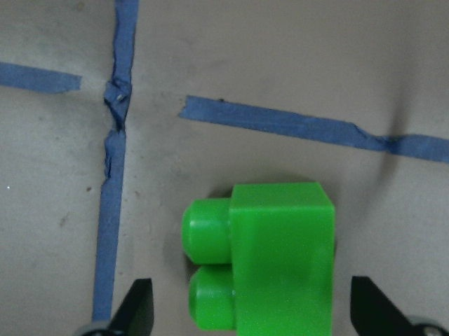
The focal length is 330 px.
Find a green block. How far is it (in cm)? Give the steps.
Pixel: (262, 241)
Endpoints: (191, 259), (332, 259)
Apparent size = 332 − 191 = 141 px
Real size ≈ 5.5 cm
Distance from the camera = focal length × real size ÷ apparent size = 330 × 5.5 ÷ 141 = 12.9 cm
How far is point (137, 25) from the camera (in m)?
0.14
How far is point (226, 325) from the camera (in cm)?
13.3
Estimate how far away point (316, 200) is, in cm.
12.1
